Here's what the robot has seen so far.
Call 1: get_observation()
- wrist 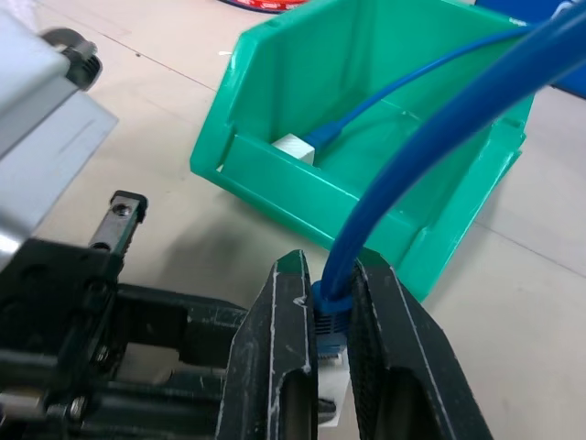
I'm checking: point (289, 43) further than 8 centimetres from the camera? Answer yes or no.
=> yes
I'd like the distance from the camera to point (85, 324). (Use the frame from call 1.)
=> approx. 9.3 centimetres
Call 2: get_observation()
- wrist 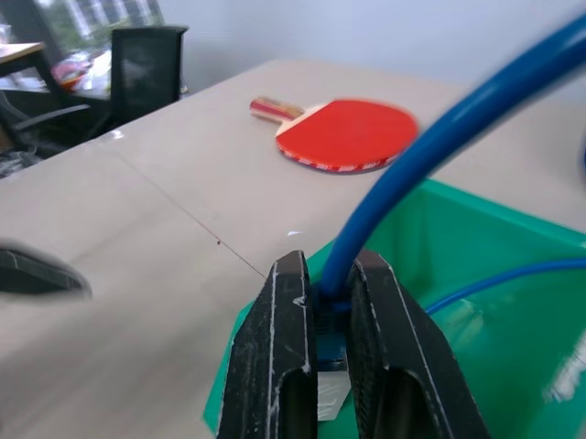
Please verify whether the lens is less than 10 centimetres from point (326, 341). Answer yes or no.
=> yes
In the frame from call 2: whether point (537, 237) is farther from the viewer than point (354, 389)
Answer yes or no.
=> yes
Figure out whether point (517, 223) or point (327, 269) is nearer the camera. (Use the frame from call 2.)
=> point (327, 269)
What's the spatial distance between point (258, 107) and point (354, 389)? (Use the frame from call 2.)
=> approx. 52.5 centimetres
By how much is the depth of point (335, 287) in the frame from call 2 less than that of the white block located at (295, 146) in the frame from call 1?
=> 10.6 centimetres
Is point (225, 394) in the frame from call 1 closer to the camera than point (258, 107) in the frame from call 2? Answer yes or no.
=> yes
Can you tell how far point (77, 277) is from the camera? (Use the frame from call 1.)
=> approx. 9.9 centimetres
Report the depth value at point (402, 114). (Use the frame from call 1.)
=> approx. 24.8 centimetres
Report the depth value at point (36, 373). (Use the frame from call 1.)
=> approx. 8.2 centimetres
